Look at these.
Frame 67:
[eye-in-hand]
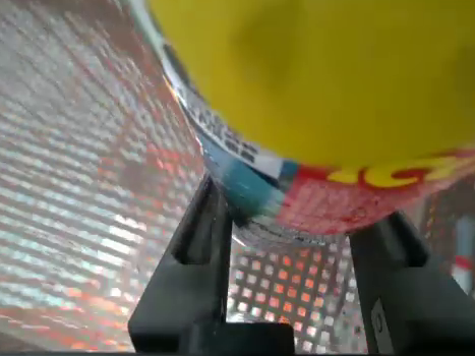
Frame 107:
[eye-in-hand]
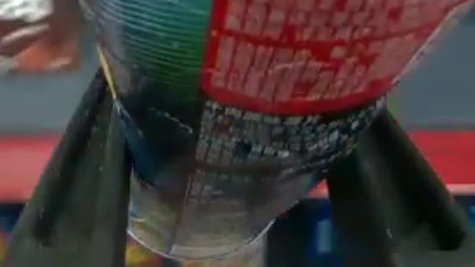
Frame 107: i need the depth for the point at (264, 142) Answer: 7 centimetres
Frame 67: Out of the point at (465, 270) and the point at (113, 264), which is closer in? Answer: The point at (465, 270)
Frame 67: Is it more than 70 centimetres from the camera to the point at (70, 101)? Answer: No
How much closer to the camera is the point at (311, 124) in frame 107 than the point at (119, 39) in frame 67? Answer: 26 centimetres
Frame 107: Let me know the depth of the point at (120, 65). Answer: 7 centimetres
